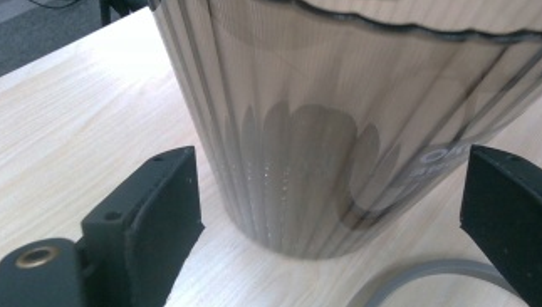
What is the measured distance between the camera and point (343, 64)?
0.089m

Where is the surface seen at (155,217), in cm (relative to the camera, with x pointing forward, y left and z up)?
(7.6, 2.3, -1.3)

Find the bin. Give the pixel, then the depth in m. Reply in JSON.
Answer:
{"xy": [359, 111], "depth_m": 0.106}

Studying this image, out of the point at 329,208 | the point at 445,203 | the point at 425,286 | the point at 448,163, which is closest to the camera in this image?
the point at 448,163

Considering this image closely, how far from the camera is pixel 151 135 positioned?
0.357m

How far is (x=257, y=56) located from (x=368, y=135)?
4.5cm

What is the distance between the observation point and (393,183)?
6.05 inches

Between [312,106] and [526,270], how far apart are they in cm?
6.7

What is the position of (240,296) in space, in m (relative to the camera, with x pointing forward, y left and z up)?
(0.285, 0.023, -0.110)

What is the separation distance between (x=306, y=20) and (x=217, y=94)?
0.058 metres

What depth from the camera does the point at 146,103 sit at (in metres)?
0.377

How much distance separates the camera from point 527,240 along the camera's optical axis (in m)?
0.073

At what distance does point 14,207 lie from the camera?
0.316 metres

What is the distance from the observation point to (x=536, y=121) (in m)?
0.387

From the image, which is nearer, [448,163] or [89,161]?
[448,163]

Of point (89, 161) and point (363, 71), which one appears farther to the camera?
point (89, 161)

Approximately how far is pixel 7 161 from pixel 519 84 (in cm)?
38.7

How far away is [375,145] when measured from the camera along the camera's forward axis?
0.404 feet
